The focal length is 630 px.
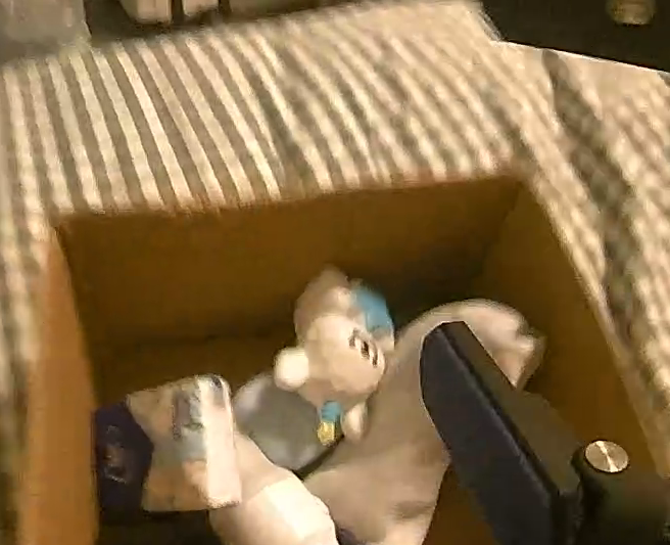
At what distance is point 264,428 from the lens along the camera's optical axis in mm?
279

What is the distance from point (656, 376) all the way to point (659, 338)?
0.027 meters

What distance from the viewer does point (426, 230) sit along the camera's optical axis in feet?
0.975

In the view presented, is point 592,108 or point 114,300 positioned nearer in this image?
point 114,300

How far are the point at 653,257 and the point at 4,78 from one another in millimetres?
478

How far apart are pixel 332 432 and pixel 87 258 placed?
128 mm

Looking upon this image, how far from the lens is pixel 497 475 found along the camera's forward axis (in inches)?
3.83

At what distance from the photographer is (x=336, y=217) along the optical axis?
274 millimetres

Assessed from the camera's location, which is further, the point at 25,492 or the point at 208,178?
the point at 208,178

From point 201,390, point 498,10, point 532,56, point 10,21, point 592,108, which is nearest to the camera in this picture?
point 498,10

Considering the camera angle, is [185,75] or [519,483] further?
[185,75]

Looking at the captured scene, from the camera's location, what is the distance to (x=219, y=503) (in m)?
0.227

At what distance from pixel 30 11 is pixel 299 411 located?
1.396 meters

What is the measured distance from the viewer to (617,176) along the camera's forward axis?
39.1 centimetres

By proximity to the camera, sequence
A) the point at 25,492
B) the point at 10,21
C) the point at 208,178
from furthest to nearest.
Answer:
the point at 10,21
the point at 208,178
the point at 25,492

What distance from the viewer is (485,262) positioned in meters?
0.326

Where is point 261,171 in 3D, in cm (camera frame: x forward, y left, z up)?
(38.9, 4.6, 6.3)

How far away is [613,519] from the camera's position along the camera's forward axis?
0.076m

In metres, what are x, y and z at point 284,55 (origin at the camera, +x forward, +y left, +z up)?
(0.465, 0.036, 0.166)

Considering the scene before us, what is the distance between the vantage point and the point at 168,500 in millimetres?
235

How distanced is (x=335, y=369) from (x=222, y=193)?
15.4 centimetres

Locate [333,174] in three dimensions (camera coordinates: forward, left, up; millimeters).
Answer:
(391, 1, 61)

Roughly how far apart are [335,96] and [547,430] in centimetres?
36.7
